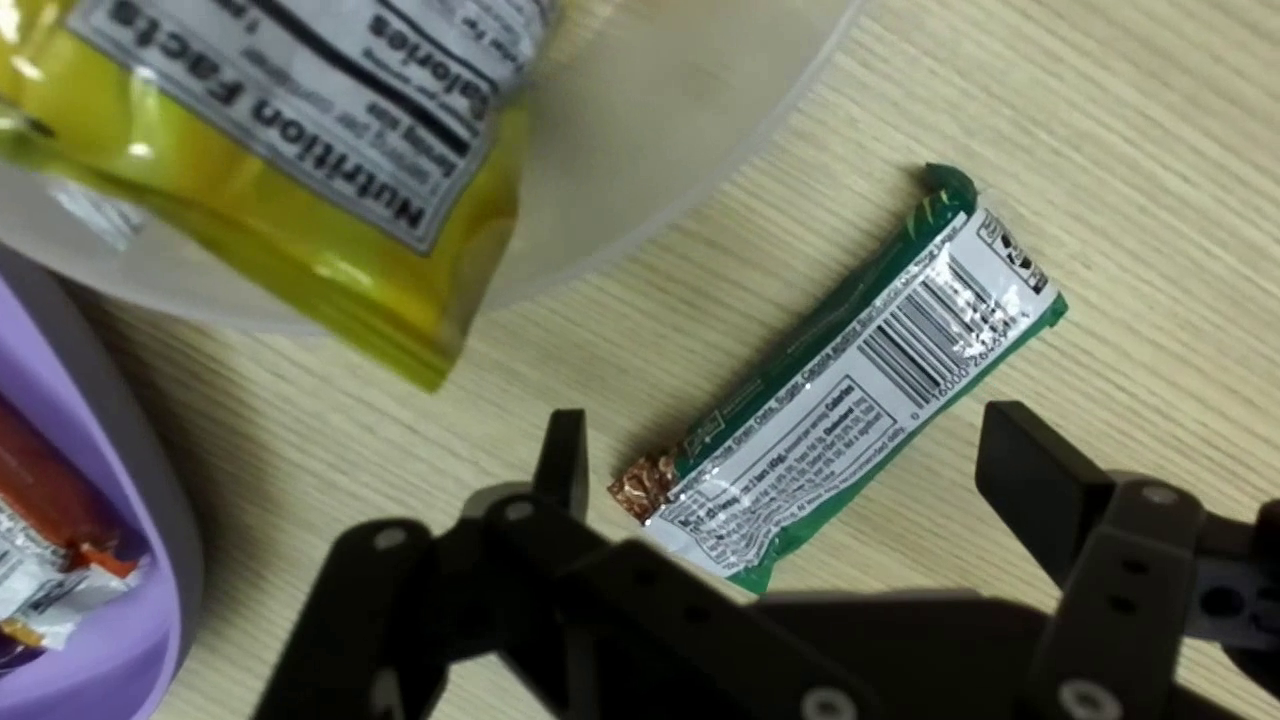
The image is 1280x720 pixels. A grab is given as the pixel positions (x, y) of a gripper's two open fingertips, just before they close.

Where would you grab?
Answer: [[746, 321], [903, 474]]

